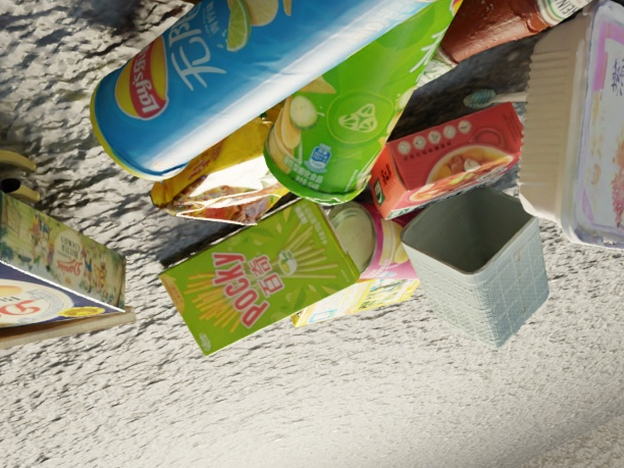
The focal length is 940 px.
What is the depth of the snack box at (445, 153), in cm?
74.9
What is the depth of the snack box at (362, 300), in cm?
98.1
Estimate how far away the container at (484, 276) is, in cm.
81.3
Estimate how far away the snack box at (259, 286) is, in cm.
80.8
